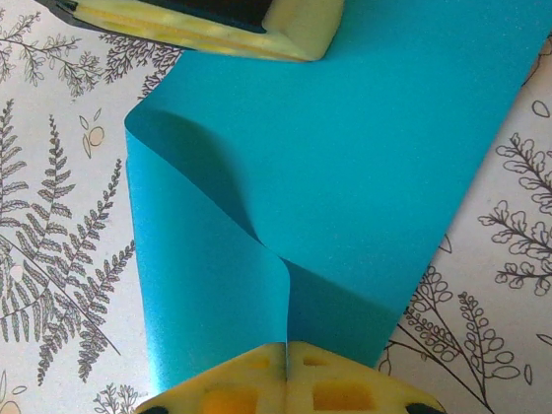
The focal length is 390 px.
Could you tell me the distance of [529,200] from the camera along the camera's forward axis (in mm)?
84

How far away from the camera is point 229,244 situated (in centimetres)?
10.7

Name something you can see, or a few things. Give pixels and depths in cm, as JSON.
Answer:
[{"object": "paper", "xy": [377, 157], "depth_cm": 9.6}]

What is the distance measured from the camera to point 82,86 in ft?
0.486

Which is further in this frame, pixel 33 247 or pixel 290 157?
pixel 33 247

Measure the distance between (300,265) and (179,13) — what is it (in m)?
0.062

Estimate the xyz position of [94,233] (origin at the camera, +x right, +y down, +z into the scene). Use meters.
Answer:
(-0.062, 0.009, 0.130)

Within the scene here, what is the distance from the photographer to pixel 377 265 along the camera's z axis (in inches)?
3.59

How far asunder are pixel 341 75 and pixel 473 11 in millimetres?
35

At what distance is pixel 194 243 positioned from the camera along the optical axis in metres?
0.112

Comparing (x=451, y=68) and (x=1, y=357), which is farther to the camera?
(x=1, y=357)

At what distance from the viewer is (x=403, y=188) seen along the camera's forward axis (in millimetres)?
92

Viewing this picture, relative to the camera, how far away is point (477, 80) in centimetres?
9.1

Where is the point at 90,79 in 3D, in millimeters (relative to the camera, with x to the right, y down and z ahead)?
(-71, -48, 147)

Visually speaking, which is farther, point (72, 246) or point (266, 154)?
point (72, 246)

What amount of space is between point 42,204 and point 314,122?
107 mm

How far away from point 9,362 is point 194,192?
9.2cm

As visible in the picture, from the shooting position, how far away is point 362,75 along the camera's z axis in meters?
0.101
